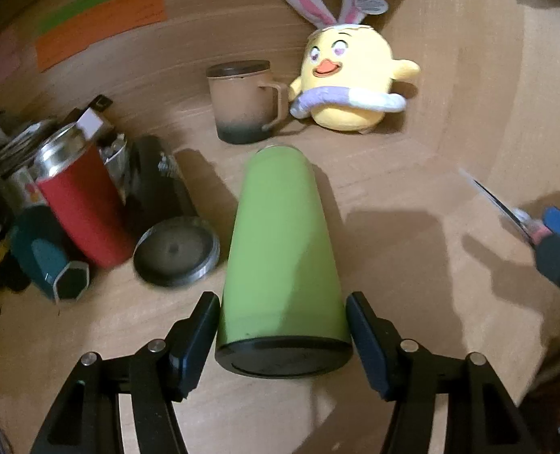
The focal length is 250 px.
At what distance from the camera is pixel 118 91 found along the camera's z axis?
26.8cm

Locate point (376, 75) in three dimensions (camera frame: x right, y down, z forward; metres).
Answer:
(0.127, -0.205, 0.269)

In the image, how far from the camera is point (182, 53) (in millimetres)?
281

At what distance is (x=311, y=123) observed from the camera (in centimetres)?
39.1

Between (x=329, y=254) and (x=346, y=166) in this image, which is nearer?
(x=329, y=254)

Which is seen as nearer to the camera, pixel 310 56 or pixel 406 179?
pixel 406 179

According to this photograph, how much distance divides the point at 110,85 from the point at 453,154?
20.06 inches

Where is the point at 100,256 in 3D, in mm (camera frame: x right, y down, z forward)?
(-159, 25, 177)

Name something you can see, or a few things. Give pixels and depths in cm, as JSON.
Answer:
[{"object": "red tumbler", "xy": [82, 204], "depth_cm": 14.3}, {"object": "yellow chick plush", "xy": [349, 83], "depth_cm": 27.7}, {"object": "brown lidded mug", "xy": [244, 99], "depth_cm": 29.0}, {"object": "round lid", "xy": [177, 252], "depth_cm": 16.5}, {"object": "tall green cup", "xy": [280, 248], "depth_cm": 11.6}]

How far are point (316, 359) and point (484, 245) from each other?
21.2 cm

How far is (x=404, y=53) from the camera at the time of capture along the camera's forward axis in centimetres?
28.1

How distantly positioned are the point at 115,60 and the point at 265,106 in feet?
0.782

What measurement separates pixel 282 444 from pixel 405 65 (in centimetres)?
40.1

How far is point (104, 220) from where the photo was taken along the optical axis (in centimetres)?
16.4

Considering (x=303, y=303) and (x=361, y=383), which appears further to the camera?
(x=361, y=383)

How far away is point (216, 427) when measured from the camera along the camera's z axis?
10.4 cm

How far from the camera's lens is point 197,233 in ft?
0.534

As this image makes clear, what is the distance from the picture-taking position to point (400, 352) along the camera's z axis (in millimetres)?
69
